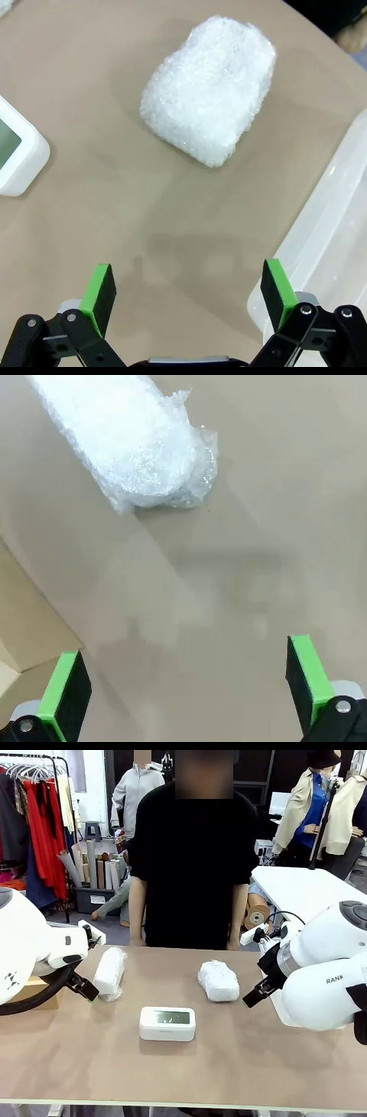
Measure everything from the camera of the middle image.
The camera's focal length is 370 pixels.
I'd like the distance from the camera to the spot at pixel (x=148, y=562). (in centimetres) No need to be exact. 25 centimetres, roughly.
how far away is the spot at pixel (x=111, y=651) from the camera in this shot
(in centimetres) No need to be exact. 25 centimetres or so.
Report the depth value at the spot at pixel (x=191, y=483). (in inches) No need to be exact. The spot at pixel (x=191, y=483) sits about 9 inches away.
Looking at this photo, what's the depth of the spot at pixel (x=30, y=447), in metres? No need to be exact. The camera is 0.28 metres from the spot at pixel (x=30, y=447).
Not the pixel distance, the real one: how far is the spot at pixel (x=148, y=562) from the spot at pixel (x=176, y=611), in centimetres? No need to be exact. It's about 4 centimetres.
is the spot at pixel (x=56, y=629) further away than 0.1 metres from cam Yep.
